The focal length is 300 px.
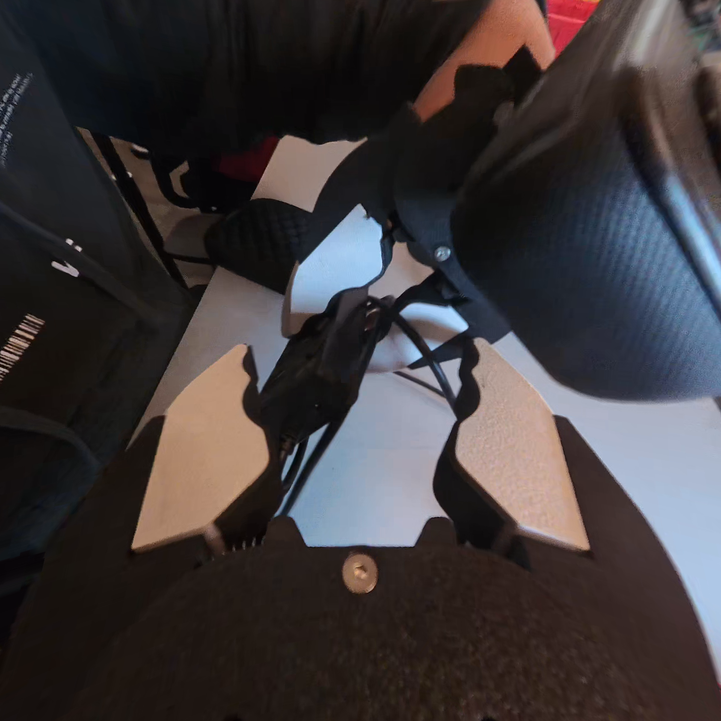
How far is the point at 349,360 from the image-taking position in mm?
127

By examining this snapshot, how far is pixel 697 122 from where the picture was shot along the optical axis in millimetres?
38

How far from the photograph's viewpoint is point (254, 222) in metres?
0.363

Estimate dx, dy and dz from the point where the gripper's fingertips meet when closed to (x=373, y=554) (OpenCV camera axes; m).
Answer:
(0.003, 0.042, -0.092)

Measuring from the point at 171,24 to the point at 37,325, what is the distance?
0.792 ft

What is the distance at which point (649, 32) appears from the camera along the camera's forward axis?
42 mm

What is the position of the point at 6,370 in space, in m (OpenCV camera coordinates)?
(-0.216, 0.006, 0.185)

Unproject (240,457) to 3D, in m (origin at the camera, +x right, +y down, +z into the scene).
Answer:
(-0.029, 0.024, 0.074)

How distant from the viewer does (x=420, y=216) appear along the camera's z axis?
110mm

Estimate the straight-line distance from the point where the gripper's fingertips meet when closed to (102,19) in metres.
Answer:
0.299

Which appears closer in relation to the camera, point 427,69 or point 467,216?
point 467,216

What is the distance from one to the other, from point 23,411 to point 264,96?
0.985 ft

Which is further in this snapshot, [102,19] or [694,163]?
[102,19]

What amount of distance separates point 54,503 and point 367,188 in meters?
0.287

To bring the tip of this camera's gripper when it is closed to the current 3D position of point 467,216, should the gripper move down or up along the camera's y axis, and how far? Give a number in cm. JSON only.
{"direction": "up", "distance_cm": 1.9}

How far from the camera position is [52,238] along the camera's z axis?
7.73 inches

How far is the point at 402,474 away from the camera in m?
0.248

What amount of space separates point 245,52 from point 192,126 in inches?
3.28

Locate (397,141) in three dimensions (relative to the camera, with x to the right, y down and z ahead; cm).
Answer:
(1.2, -7.4, 10.3)

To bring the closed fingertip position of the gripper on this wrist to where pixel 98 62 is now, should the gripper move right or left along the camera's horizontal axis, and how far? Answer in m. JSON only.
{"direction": "left", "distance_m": 0.194}

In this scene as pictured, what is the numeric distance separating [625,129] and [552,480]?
0.065 m

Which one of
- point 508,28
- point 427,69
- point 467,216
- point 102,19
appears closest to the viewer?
point 467,216

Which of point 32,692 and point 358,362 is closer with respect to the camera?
point 32,692

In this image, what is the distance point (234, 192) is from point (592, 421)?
874 millimetres

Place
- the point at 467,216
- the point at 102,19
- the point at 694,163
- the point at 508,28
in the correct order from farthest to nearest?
the point at 102,19
the point at 508,28
the point at 467,216
the point at 694,163

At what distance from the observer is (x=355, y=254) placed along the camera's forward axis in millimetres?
131

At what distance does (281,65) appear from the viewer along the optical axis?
0.756 feet
